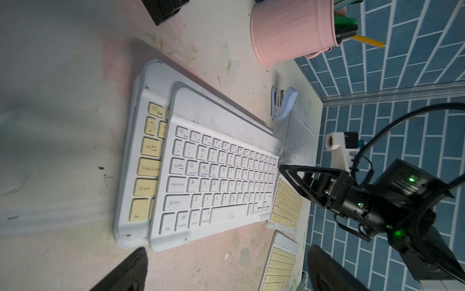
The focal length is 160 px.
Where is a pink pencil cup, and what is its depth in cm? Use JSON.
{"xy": [291, 25], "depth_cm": 22.5}
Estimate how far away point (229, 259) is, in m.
0.280
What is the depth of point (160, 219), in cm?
15.1
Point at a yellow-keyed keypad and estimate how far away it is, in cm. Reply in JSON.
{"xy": [139, 206], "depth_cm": 13.8}
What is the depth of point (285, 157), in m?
0.407
